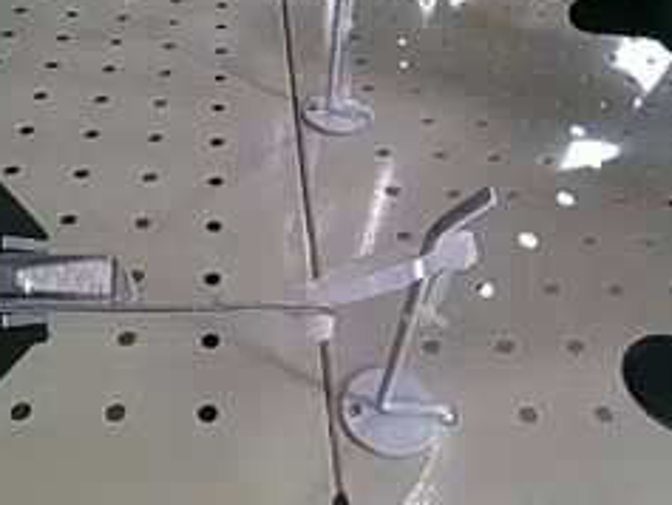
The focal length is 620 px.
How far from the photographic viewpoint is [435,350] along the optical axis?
228 mm

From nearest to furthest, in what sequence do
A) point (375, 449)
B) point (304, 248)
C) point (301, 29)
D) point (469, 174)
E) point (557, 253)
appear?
point (375, 449)
point (304, 248)
point (557, 253)
point (469, 174)
point (301, 29)

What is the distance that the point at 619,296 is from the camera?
26.4 centimetres

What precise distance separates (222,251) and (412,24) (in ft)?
0.80

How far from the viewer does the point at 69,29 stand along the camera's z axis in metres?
0.34

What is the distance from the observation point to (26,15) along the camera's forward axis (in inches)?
13.64

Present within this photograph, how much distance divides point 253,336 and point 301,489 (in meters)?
0.06

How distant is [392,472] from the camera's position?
191 millimetres

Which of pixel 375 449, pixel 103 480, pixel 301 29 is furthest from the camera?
pixel 301 29

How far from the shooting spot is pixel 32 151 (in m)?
0.27

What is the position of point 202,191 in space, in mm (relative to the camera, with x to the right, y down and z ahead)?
(-58, -27, 266)

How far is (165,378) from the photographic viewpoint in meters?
0.20

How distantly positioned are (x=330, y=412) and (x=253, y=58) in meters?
0.23

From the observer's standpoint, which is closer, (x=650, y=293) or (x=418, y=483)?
(x=418, y=483)

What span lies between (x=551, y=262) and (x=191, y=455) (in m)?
0.17

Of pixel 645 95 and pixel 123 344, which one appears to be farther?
pixel 645 95

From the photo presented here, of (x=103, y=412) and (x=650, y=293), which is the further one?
(x=650, y=293)

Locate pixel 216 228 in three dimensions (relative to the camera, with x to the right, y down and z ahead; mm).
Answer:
(-50, -10, 256)

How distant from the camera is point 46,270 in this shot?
12.0 cm

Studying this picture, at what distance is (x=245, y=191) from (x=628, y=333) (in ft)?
0.55

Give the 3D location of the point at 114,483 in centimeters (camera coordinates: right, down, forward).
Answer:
(-6.5, 6.8, 17.3)

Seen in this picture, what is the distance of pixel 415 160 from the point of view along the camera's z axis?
0.31 metres

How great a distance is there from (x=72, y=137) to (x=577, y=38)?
34.1 centimetres
